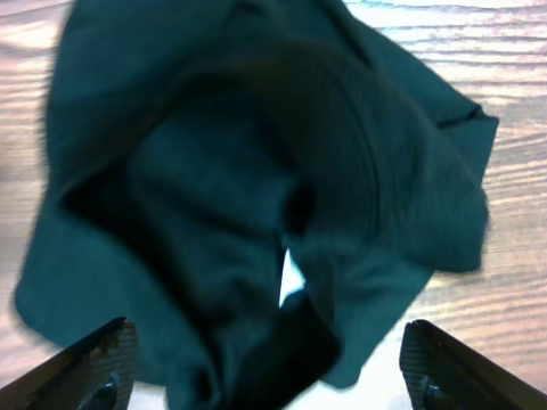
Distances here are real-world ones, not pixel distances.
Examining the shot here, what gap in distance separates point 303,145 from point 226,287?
0.101m

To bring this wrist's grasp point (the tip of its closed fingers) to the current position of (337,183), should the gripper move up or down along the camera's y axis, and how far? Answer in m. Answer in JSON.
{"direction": "up", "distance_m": 0.046}

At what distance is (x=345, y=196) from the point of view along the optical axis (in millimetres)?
208

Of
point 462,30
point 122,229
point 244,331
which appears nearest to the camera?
point 462,30

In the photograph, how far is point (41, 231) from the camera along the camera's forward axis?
0.729ft

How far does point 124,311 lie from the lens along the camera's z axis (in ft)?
0.774

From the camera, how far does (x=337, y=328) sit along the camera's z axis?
241mm

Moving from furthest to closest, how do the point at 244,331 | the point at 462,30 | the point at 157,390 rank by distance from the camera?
the point at 157,390, the point at 244,331, the point at 462,30

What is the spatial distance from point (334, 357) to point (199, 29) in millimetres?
216

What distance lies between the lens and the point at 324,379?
258 mm

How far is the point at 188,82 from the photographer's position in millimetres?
193

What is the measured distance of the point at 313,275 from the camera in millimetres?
229

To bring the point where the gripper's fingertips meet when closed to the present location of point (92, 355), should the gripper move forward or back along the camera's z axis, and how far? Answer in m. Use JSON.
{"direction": "back", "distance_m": 0.023}

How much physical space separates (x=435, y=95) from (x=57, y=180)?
21.7 centimetres

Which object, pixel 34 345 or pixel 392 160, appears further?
pixel 34 345

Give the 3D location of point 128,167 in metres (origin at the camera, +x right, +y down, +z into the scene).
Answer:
(-0.083, -0.021, 0.209)

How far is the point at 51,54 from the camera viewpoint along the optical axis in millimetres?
190

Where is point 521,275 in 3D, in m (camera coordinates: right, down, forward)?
(0.162, 0.046, 0.242)

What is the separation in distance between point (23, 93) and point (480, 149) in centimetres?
25.5

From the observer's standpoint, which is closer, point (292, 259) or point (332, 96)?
point (332, 96)

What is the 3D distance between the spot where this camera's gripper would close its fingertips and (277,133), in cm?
12.8

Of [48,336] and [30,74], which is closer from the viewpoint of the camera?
[30,74]

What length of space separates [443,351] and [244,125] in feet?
0.503

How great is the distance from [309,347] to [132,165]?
0.161 metres

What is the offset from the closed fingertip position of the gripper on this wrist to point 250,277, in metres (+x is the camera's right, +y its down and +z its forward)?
(-0.013, 0.011, 0.136)

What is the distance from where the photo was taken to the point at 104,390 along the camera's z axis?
3.08 inches

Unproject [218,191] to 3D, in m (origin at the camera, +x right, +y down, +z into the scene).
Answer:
(-0.032, -0.008, 0.213)
